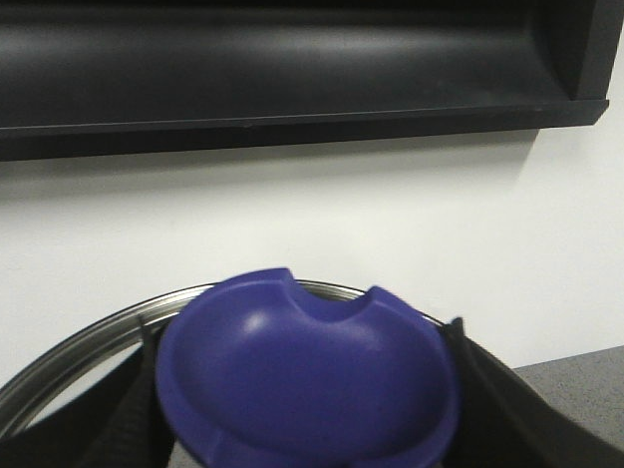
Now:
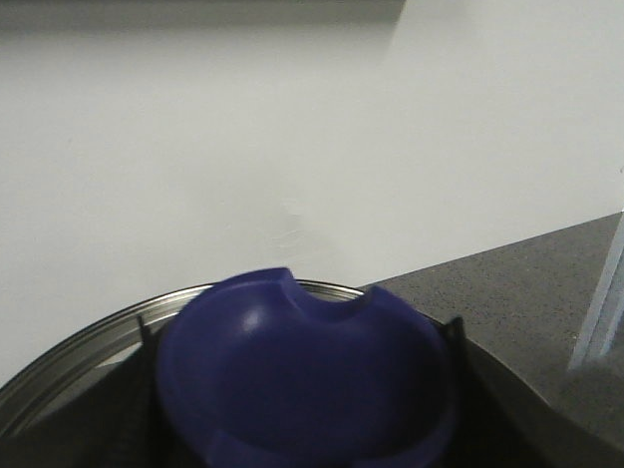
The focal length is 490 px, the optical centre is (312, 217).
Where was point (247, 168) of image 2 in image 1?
[402, 270]
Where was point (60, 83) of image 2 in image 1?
[288, 213]
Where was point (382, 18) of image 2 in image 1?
[512, 159]
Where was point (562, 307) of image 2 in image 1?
out of view
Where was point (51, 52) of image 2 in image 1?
[286, 194]
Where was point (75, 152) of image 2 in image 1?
[290, 257]
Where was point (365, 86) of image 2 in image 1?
[497, 209]
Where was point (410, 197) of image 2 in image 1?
[533, 297]
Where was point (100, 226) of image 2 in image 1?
hidden
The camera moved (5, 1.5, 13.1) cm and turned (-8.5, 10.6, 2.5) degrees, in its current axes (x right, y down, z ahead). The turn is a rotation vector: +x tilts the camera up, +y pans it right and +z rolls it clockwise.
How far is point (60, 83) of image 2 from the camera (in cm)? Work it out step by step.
In image 1: (288, 213)
Lens distortion: small
Corrected for the turn = (288, 213) rotated by (8.5, -10.6, -2.5) degrees = (192, 142)
Disparity in x = 192 - 60 = 132 px
Pixels from centre = 192 - 312 = -120 px
Depth = (focal length · move right - pixels from centre · move ahead) / disparity = (490 · 5 - (-120) · 13.1) / 132 = (2450 - (-1572)) / 132 = 4022 / 132 = 30.5 cm
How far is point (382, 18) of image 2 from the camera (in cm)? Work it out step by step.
In image 1: (512, 159)
Lens distortion: small
Corrected for the turn = (512, 159) rotated by (8.5, -10.6, -2.5) degrees = (413, 82)
Disparity in y = 82 - 18 = 64 px
Pixels from centre = 82 - 217 = -135 px
Depth = (focal length · move down - pixels from centre · move ahead) / disparity = (490 · 1.5 - (-135) · 13.1) / 64 = (735 - (-1768.5)) / 64 = 2503.5 / 64 = 39.1 cm
